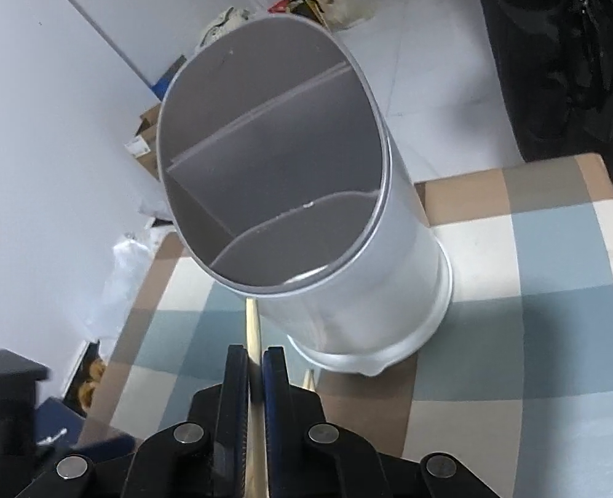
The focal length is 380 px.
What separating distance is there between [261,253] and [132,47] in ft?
4.525

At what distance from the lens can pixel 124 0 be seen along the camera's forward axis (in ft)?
3.612

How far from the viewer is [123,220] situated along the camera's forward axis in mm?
1118

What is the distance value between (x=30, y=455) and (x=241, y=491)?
119mm

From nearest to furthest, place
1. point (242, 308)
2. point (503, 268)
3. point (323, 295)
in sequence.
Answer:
1. point (323, 295)
2. point (503, 268)
3. point (242, 308)

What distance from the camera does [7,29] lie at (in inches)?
28.70

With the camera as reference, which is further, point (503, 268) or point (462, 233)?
point (462, 233)

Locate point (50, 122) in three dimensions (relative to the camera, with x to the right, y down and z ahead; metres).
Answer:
(-0.748, -0.392, 0.895)

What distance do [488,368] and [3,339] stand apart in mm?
1084

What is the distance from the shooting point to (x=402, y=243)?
0.161 metres

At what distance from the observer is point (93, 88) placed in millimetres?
1017

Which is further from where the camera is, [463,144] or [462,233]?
[463,144]

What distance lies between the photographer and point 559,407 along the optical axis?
0.498 ft

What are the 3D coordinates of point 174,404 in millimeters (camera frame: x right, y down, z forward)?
(-103, 125, 270)

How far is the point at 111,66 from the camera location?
42.25 inches

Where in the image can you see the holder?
(308,201)

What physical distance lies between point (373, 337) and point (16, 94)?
1159 mm

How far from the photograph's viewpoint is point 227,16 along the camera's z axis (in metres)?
1.202
